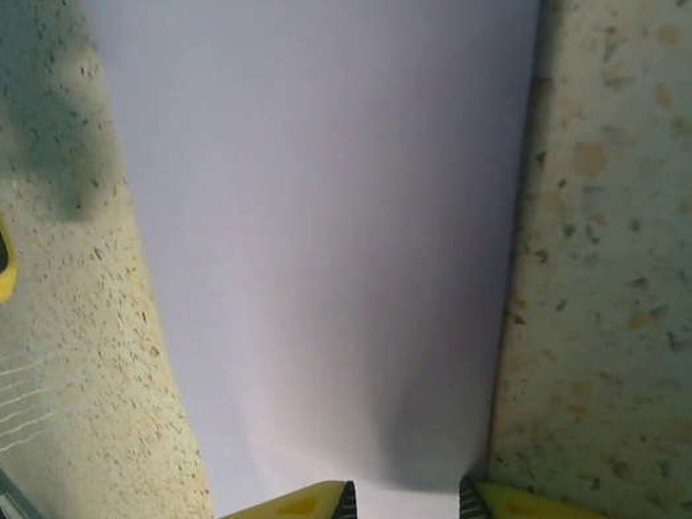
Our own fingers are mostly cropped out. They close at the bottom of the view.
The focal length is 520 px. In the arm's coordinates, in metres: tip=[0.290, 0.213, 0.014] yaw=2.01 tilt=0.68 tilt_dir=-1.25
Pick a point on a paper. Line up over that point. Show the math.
Paper: at (335, 231)
Where the gripper would land: (430, 488)
Gap right in the picture ~ -0.019 m
Gap up in the picture ~ 0.047 m
Picture right, in the arm's axes = (cos(yaw), sin(yaw)) = (cos(2.01), sin(2.01)) = (-0.425, 0.905)
Picture up, in the arm's axes = (-sin(yaw), cos(yaw)) = (-0.905, -0.425)
Move = gap right * picture right + gap up * picture up = -0.019 * (-0.425, 0.905) + 0.047 * (-0.905, -0.425) = (-0.034, -0.037) m
New position = tip + move = (0.290, 0.213) + (-0.034, -0.037) = (0.256, 0.176) m
Length of the move = sqrt((-0.034)**2 + (-0.037)**2) = 0.050 m
Lined up already (within 0.02 m)? 0.050 >= 0.02, so no
